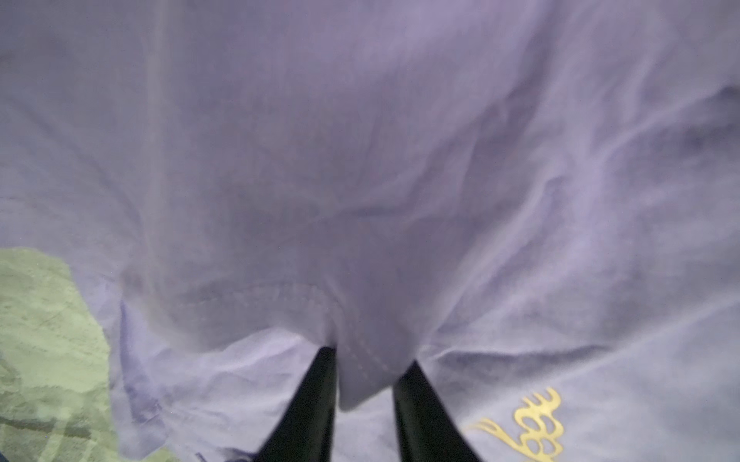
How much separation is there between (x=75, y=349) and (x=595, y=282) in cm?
23.8

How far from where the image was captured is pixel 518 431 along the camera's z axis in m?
0.099

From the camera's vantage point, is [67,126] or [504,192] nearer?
[504,192]

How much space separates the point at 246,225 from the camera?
8.8 centimetres

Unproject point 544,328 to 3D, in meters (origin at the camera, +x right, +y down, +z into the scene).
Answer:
(0.054, 0.032, 0.078)

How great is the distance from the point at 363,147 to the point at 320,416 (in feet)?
0.235

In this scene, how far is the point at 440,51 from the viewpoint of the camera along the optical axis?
0.060 meters

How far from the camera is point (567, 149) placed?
0.061 m

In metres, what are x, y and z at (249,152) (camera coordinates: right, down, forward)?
(-0.035, -0.019, 0.079)

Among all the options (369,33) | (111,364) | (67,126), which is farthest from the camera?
(111,364)

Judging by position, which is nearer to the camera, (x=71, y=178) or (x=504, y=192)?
(x=504, y=192)

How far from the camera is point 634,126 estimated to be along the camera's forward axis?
0.187 ft

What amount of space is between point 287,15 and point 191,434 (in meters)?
0.191

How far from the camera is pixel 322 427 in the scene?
0.239 feet

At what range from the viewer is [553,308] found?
0.075 meters

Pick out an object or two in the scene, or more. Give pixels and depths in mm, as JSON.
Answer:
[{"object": "purple shirt", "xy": [360, 160], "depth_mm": 73}]

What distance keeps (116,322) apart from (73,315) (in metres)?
0.035

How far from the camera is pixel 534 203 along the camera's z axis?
6.6cm
